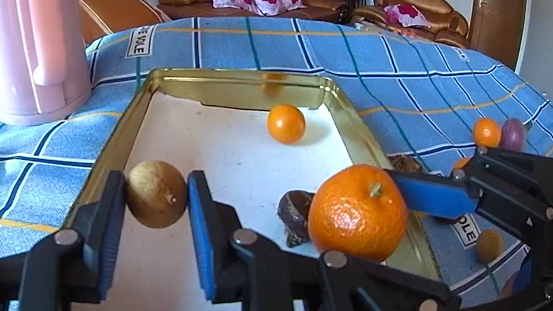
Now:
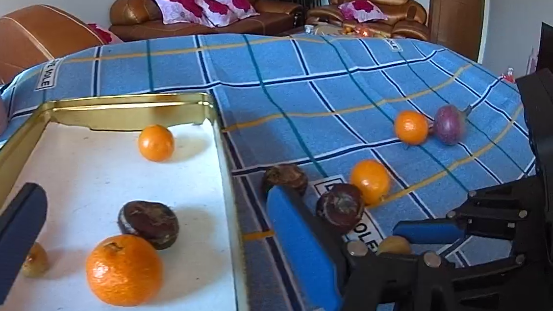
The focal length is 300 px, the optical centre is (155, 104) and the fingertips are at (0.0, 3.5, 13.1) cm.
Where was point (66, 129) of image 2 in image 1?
[175, 102]
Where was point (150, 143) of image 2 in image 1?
[283, 123]
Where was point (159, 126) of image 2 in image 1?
[290, 106]
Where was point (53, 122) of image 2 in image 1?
[159, 93]
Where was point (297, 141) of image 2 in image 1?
[400, 135]
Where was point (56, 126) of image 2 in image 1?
[163, 98]
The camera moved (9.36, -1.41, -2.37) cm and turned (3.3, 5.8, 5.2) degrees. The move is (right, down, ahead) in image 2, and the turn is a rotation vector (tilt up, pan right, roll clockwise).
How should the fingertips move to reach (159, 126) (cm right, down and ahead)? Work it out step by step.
Match in image 1: (290, 106)
Lens distortion: too large to triangulate
Depth ≈ 28.3 cm
Right of the camera = (x - centre x) × depth / focal length = (159 - 155) × 28.3 / 300 = 0.4 cm
Down from the camera = (y - centre y) × depth / focal length = (126 - 104) × 28.3 / 300 = 2.1 cm
From the fingertips = (right, down, depth) - fingertips = (0.4, 2.1, 28.3) - (0.0, 3.5, 13.1) = (0.4, -1.4, 15.2) cm
Between the fingers? no
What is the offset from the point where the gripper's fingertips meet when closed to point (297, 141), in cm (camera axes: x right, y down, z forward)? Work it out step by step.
Match in image 1: (400, 135)
Lens distortion: too large to triangulate
Depth ≈ 29.6 cm
Right of the camera ≈ 15.3 cm
Down from the camera ≈ 4.0 cm
From the fingertips = (right, down, depth) - fingertips = (15.3, 4.0, 29.6) - (0.0, 3.5, 13.1) = (15.3, 0.5, 16.5) cm
Between the fingers? no
